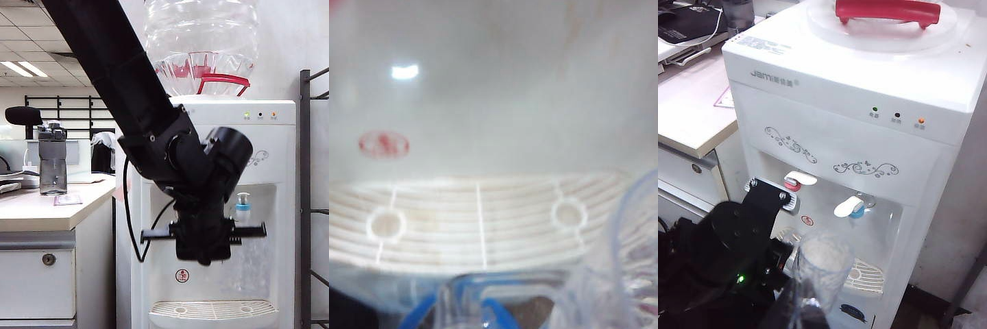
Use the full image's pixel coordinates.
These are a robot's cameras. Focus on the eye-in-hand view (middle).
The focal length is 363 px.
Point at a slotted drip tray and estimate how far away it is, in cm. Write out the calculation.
Location: (474, 220)
Edges: (456, 178), (460, 273)
Size in the image = sqrt((460 - 456)^2 + (273 - 178)^2) = 95 px
True size ≈ 6.2 cm
Depth = focal length * true size / size in the image = 363 * 6.2 / 95 = 23.7 cm
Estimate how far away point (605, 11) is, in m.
0.125
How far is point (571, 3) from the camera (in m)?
0.121
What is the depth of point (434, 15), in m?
0.122
